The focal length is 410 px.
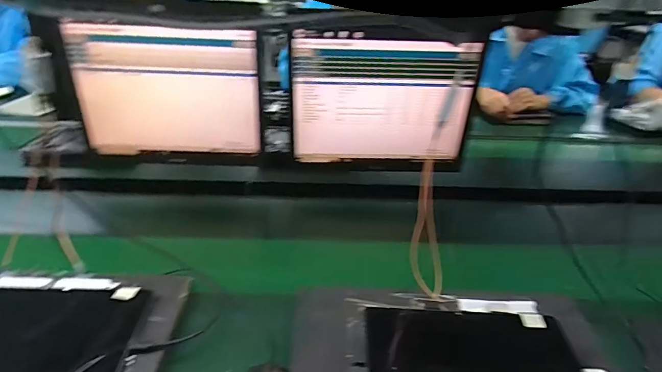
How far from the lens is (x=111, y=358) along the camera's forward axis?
0.463m

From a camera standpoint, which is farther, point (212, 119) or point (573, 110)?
point (573, 110)

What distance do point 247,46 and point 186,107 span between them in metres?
0.181

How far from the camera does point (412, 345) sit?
2.474 feet

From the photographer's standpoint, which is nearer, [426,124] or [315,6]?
[315,6]

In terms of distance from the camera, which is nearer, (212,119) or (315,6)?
(315,6)

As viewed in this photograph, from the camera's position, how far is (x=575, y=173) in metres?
1.089

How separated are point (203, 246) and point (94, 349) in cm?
31.7

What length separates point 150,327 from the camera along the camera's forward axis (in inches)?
19.88

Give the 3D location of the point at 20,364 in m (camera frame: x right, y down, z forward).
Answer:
(-0.340, 0.195, 0.446)

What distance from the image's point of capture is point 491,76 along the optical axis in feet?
4.471

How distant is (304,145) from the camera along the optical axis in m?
0.817

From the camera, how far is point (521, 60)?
1.313m

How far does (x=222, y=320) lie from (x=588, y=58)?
4.271 feet

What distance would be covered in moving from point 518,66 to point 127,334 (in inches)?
51.97

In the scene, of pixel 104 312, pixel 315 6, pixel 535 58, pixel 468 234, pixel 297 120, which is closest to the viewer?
pixel 104 312

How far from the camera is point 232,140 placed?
0.820m

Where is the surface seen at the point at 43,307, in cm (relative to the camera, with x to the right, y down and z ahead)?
(-35.3, 14.9, 49.9)

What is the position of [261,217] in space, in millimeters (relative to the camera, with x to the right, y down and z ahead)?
(-150, 67, 874)

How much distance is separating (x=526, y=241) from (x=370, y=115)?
0.468m

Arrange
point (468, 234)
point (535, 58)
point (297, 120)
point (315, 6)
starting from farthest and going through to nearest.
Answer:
point (535, 58) → point (468, 234) → point (297, 120) → point (315, 6)

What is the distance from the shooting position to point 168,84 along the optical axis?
2.561 ft

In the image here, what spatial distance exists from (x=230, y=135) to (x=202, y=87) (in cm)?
10.6
